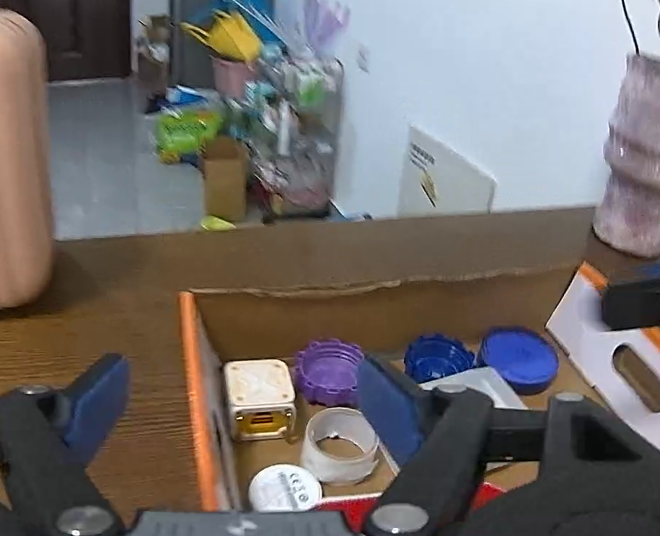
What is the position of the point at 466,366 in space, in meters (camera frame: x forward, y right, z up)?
(0.374, 0.099, -0.070)

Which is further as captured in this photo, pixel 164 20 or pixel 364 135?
pixel 164 20

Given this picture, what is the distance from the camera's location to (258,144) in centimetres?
221.4

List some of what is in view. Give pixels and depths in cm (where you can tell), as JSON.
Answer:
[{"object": "open cardboard box", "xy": [208, 361]}, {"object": "purple lid", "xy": [328, 370], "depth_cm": 35.8}, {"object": "cream cube", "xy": [259, 398], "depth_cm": 31.1}, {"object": "tape ring", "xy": [340, 444]}, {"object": "white round cap", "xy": [286, 489], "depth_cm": 28.1}]

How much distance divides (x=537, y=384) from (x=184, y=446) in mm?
254

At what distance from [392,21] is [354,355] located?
1.478 m

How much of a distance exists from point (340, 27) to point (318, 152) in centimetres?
50.8

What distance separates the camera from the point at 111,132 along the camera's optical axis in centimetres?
298.8

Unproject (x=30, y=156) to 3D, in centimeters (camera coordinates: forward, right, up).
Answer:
(33.7, -21.2, 7.8)

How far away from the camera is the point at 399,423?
111 mm

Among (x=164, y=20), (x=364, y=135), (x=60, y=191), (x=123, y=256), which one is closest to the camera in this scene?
(x=123, y=256)

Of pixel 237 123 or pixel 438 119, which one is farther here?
pixel 237 123

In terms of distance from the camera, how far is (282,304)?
0.358m

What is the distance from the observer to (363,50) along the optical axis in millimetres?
1786

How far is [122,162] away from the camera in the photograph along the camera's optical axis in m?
2.608

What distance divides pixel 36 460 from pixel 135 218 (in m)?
2.217

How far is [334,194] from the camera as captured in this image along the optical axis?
2.167m

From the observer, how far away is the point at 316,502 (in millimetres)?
274
